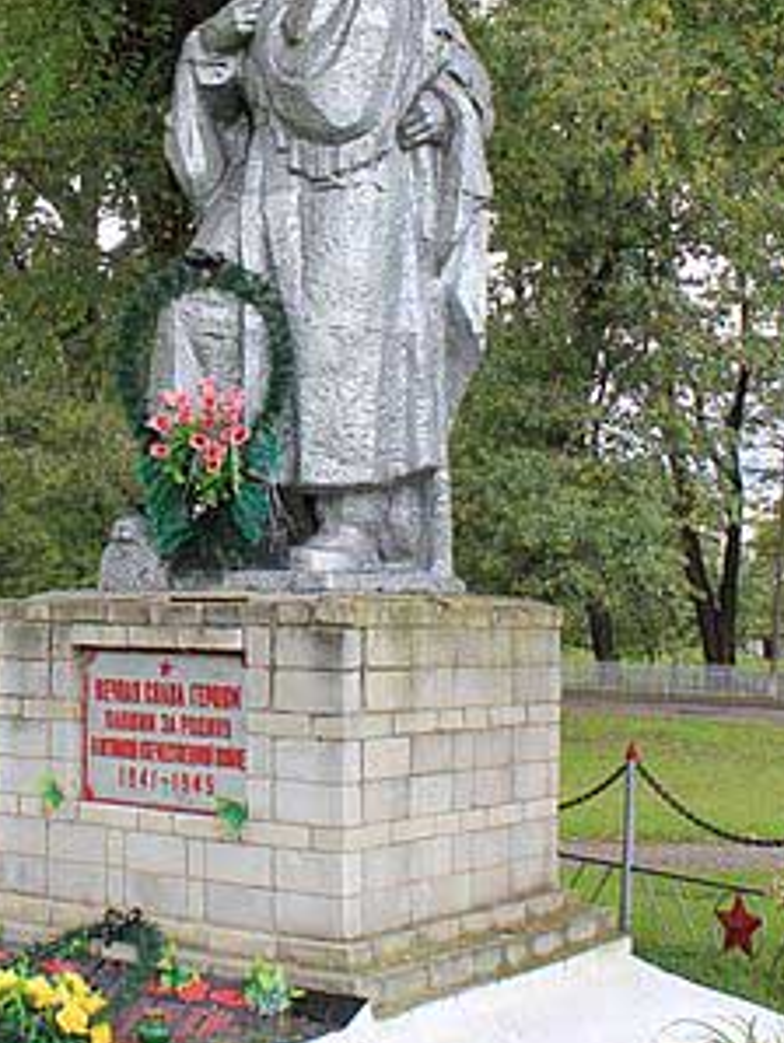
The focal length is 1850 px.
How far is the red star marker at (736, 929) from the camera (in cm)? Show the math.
Edges: (738, 894), (738, 954)
Real size across the view ≈ 27.7 cm
Size in pixels = 954 − 894 = 60 px
Distance from the camera = focal length × real size / size in pixels = 1850 × 27.7 / 60 = 854.1 cm
